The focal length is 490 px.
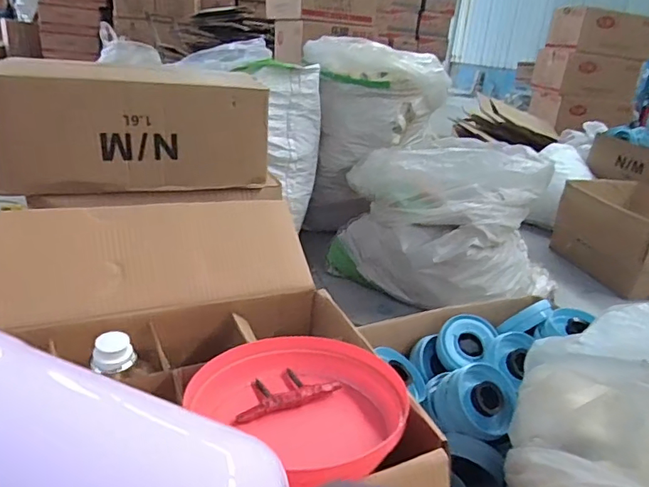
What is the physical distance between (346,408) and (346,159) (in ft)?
5.161

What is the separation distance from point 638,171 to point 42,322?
254.9 centimetres

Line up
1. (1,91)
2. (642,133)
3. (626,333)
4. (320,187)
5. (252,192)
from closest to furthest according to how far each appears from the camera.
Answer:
1. (626,333)
2. (1,91)
3. (252,192)
4. (320,187)
5. (642,133)

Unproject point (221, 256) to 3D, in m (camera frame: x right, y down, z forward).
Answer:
(-0.163, 0.021, 0.805)

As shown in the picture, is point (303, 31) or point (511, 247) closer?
point (511, 247)

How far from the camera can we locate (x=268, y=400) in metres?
0.554

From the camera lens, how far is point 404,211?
1549 millimetres

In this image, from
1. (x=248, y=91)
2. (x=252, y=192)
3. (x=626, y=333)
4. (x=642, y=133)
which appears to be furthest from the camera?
(x=642, y=133)

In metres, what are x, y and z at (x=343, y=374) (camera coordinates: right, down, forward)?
(0.024, 0.162, 0.608)

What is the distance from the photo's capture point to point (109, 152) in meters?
1.111

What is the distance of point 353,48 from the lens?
78.04 inches

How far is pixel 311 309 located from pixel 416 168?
91.2 cm

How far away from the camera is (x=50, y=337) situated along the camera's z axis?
65.0 cm

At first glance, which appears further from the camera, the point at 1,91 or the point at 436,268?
the point at 436,268

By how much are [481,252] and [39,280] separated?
45.55 inches

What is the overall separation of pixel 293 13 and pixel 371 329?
182.2 centimetres

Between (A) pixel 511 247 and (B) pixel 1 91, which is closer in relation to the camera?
(B) pixel 1 91

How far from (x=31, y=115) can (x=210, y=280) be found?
0.574 m

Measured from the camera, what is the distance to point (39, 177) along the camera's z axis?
1.075m

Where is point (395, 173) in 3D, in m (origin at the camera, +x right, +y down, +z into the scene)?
(0.233, -0.228, 1.598)

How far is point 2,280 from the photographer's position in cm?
64.5

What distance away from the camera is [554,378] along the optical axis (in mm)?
745

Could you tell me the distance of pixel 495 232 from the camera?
4.857 feet
